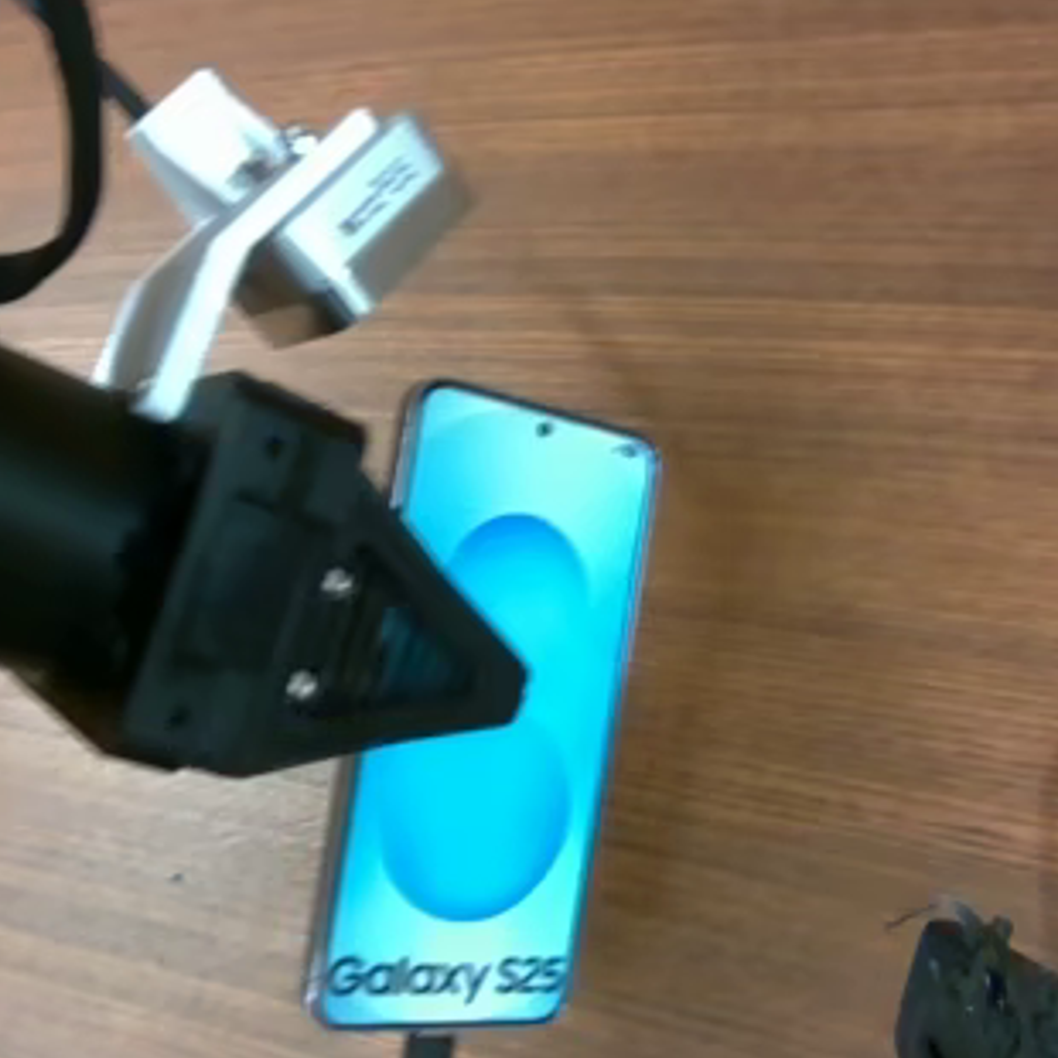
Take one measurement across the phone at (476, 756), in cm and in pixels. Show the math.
Real size ~ 14.7 cm
Edge pixels: (428, 1026), (540, 408)
Apparent size = sqrt((540 - 428)**2 + (1026 - 408)**2) = 628 px
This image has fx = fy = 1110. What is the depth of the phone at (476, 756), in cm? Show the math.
Depth = focal length * real size / apparent size = 1110 * 14.7 / 628 = 26.0 cm
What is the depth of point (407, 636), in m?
0.23
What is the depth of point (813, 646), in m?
0.31
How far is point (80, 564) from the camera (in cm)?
18.5
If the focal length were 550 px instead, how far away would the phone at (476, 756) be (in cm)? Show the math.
Depth = focal length * real size / apparent size = 550 * 14.7 / 628 = 12.9 cm
